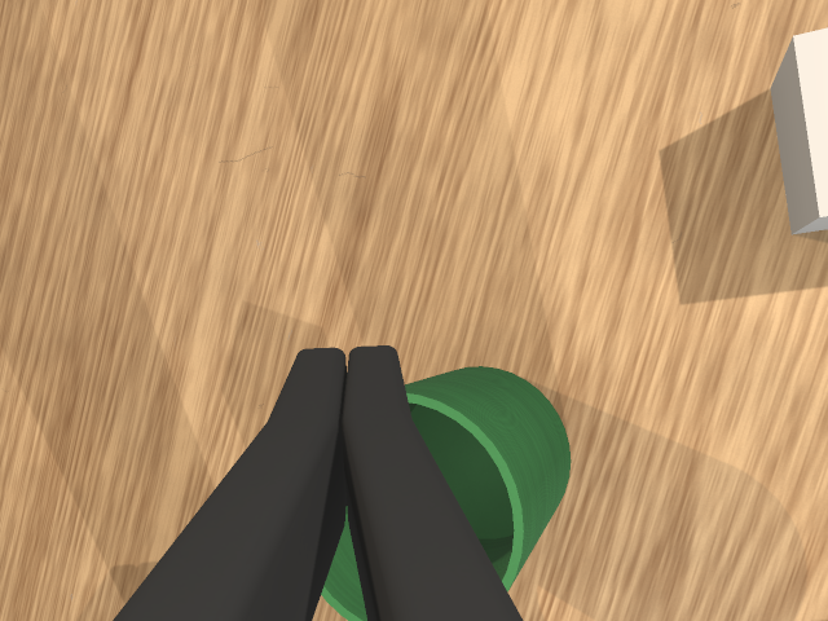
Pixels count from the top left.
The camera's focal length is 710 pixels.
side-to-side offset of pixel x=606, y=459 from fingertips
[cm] Close to 10.2 cm right.
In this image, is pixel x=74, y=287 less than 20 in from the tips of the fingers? Yes
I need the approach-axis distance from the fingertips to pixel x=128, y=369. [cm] Something like 24.2 cm.
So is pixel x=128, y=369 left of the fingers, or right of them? Left, that's it.
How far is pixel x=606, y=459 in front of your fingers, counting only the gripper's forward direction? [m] That'd be 0.138 m.
